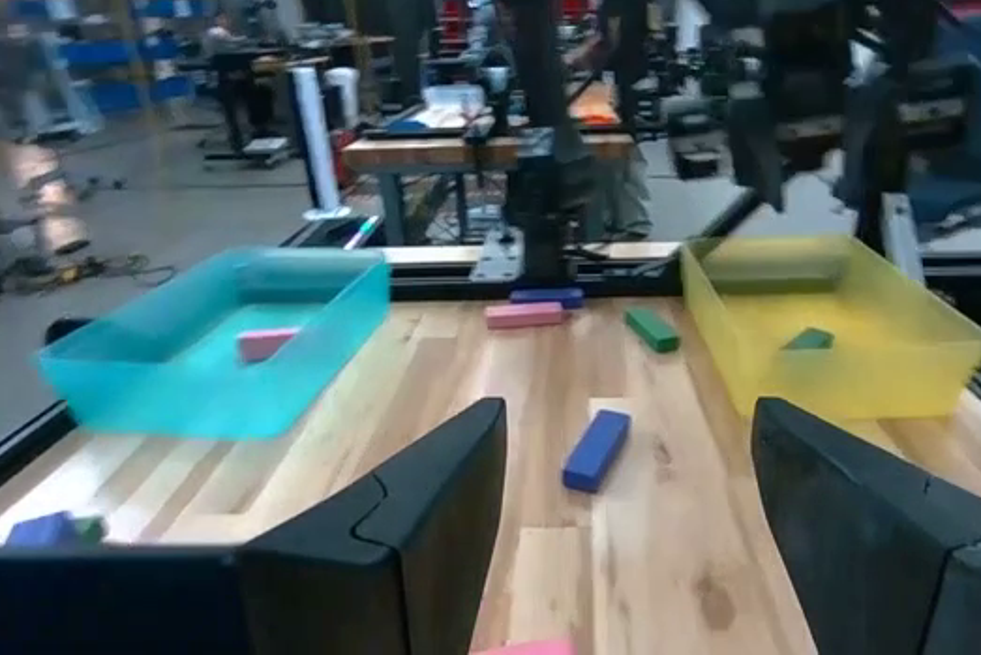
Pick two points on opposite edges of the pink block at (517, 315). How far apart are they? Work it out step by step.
Actual size ≈ 8.0 cm
Endpoints: (486, 317), (565, 313)
Apparent size = √((565 − 486)² + (317 − 313)²) = 79 px
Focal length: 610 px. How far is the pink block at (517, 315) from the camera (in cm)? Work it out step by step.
Distance from the camera = focal length × actual size ÷ apparent size = 610 × 8.0 ÷ 79 = 61.8 cm
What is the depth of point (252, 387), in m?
0.432
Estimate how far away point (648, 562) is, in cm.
34.7
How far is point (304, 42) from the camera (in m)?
4.848
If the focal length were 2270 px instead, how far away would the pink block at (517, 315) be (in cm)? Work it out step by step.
Distance from the camera = focal length × actual size ÷ apparent size = 2270 × 8.0 ÷ 79 = 229.9 cm
